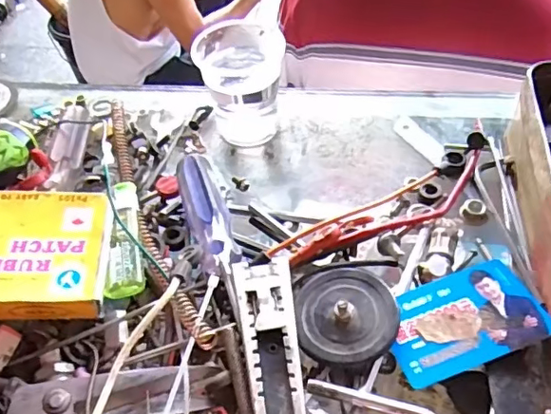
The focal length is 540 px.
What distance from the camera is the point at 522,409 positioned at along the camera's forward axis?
26.4cm

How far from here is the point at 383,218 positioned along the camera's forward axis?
369 mm

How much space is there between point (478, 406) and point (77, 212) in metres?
0.24

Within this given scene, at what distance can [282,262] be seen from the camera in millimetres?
321

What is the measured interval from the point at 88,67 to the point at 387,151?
4.378 ft

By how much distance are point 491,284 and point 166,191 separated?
0.737ft

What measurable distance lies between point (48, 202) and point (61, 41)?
191.1 cm

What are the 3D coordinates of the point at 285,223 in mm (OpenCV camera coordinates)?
(7, 11, 370)

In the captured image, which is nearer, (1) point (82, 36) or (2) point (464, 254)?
(2) point (464, 254)

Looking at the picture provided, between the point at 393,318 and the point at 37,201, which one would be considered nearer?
the point at 393,318

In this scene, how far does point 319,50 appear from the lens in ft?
2.33

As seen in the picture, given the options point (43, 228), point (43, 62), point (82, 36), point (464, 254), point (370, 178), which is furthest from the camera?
point (43, 62)

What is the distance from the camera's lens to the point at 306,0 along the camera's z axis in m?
0.68

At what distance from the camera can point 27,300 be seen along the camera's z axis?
28.2cm

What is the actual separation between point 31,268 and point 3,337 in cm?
3.9

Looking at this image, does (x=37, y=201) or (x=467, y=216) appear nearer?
(x=37, y=201)

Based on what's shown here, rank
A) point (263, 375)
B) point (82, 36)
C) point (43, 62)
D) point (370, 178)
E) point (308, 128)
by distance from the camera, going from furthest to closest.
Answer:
point (43, 62), point (82, 36), point (308, 128), point (370, 178), point (263, 375)

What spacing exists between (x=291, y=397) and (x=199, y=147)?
22.5 centimetres

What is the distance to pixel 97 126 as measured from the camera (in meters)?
0.46

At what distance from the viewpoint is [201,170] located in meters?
0.37

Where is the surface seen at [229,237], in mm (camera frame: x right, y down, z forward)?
(-29, 19, 339)

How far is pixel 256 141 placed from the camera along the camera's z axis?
1.413 ft

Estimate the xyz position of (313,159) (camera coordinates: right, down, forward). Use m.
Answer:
(0.029, -0.037, 0.416)
